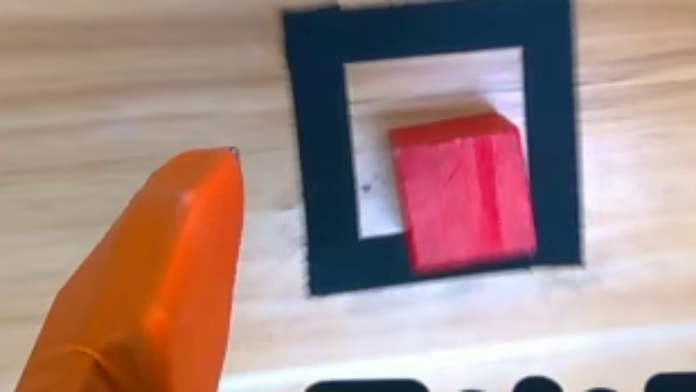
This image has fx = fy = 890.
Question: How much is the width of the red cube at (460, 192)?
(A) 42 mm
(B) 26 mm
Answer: A

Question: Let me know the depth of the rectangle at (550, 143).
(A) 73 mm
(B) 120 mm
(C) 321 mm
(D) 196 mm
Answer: C

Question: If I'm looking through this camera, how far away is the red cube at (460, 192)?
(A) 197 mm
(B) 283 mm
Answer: B

